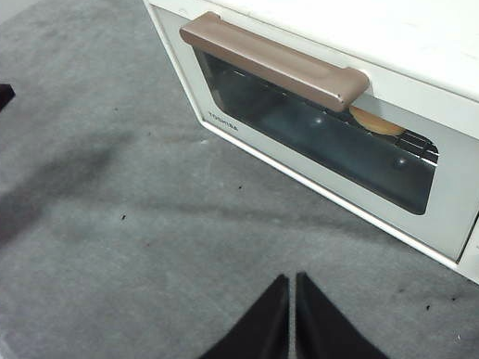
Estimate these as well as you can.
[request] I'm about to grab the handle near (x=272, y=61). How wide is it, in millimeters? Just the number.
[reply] 25
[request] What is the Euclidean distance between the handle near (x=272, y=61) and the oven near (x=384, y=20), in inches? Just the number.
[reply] 2.7
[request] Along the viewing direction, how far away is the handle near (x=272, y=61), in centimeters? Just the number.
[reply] 24.9
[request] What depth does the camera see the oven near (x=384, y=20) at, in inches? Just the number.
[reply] 9.2
